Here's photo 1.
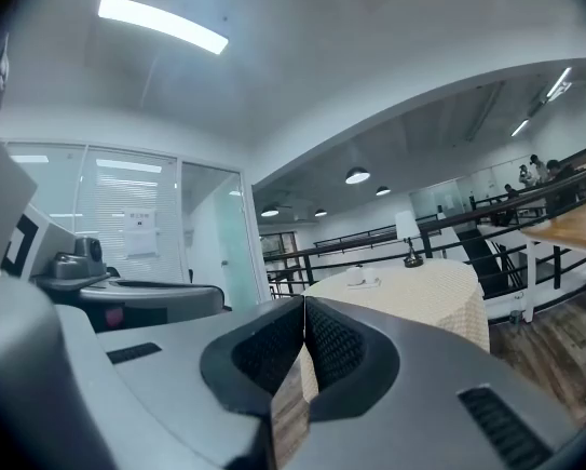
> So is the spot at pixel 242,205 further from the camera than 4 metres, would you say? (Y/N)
N.
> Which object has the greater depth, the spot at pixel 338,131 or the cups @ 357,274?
The farther one is the spot at pixel 338,131.
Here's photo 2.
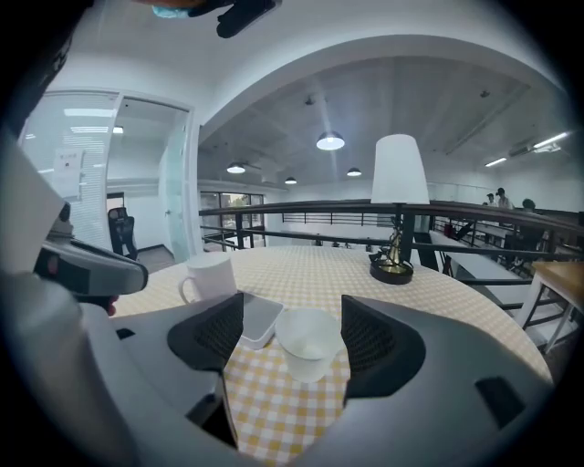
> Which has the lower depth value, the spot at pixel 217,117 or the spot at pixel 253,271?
The spot at pixel 253,271 is closer to the camera.
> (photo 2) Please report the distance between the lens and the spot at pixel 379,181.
Its depth is about 0.30 metres.
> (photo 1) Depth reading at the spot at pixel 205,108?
Approximately 1.87 metres.
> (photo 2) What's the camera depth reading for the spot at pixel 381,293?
I'd say 0.28 metres.
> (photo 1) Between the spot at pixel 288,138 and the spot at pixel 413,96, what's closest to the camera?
The closer one is the spot at pixel 413,96.
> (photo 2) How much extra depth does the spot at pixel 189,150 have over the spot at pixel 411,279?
That's about 0.99 metres.
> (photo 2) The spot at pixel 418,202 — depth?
About 0.25 metres from the camera.
